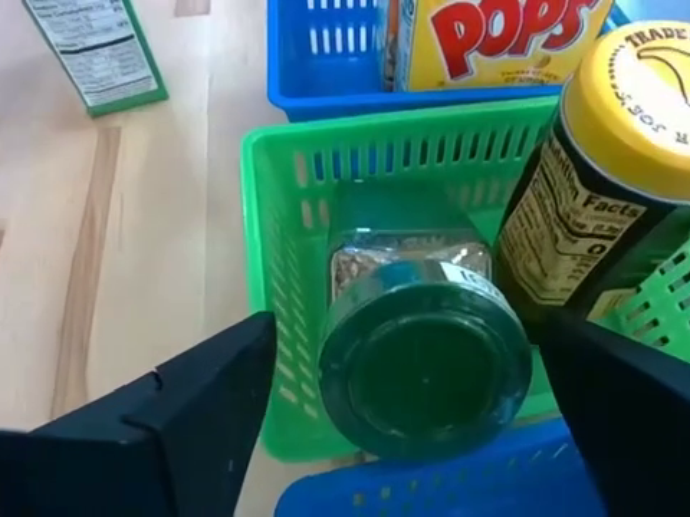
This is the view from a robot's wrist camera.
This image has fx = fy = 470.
Centering the claw on the blue bin at (x=306, y=58) means moving it 50 mm left and 68 mm up.
The approach-axis offset between the TCP and the blue bin at (x=306, y=58) is 191 mm.
Seen from the hand camera, aiming at the upright yellow-lidded jar at (x=651, y=158) calls for a shift up.
Judging by eye, the green-lidded jar at (x=424, y=352) is 93 mm from the camera.
Centering the claw on the green bin at (x=256, y=246) means moving it 47 mm left and 9 mm up.
The left-right offset of the upright yellow-lidded jar at (x=651, y=158) with respect to the end effector is 48 mm right.
